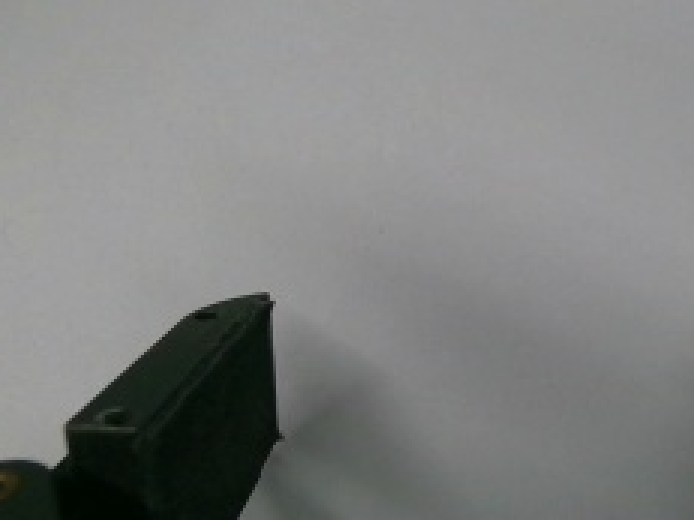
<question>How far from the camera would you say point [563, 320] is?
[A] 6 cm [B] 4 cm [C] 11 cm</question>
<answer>C</answer>
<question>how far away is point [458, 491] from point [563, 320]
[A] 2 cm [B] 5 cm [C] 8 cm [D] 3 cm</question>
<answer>D</answer>
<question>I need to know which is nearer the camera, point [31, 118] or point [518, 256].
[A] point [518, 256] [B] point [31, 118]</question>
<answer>A</answer>
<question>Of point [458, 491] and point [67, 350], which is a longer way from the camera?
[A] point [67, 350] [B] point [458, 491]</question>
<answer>A</answer>
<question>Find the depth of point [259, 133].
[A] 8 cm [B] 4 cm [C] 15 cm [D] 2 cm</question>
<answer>C</answer>
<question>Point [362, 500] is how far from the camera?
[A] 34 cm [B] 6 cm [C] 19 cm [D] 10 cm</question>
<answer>D</answer>
